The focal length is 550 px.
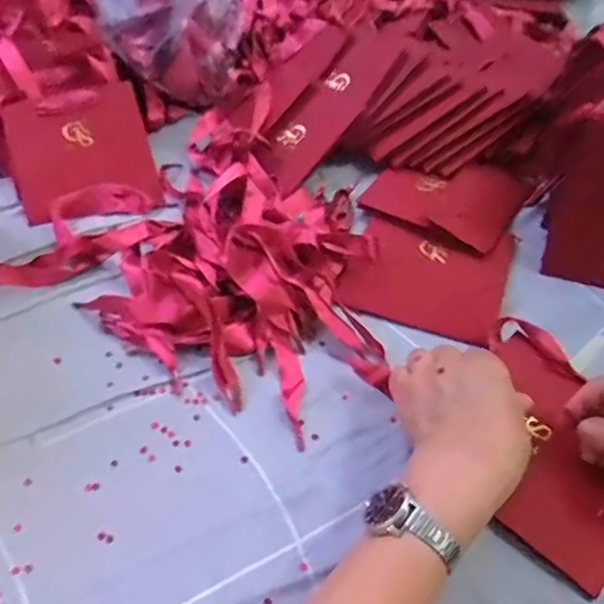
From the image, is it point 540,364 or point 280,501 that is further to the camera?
point 540,364

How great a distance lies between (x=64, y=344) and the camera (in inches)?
18.65

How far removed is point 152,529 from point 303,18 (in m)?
0.603

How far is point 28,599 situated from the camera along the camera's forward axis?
0.347 meters

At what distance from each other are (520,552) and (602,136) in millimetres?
379

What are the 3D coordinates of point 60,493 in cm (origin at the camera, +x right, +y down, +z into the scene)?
(-17.2, 13.7, 39.0)

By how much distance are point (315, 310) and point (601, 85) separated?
0.398 metres

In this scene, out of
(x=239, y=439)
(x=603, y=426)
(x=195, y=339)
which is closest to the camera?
(x=603, y=426)

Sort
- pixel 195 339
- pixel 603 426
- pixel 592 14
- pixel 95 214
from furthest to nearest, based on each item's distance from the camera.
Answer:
pixel 592 14
pixel 95 214
pixel 195 339
pixel 603 426

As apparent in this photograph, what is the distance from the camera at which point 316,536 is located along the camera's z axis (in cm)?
36.5

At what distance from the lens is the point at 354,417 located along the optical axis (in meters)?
0.420

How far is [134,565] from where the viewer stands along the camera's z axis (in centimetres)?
36.1

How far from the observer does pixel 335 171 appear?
0.608m

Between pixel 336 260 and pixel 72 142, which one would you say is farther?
pixel 72 142

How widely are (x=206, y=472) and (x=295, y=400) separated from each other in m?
0.087

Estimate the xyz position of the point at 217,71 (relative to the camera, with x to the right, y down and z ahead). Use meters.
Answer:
(-0.102, -0.279, 0.668)

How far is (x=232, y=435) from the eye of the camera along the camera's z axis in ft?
1.360

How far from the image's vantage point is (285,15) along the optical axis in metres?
0.700

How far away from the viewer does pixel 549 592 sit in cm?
34.6

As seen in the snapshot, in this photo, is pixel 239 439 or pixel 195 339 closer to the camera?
pixel 239 439

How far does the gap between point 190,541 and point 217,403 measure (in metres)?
0.104

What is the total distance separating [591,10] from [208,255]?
33.09 inches

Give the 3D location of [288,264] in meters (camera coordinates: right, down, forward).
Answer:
(-0.012, -0.033, 0.482)
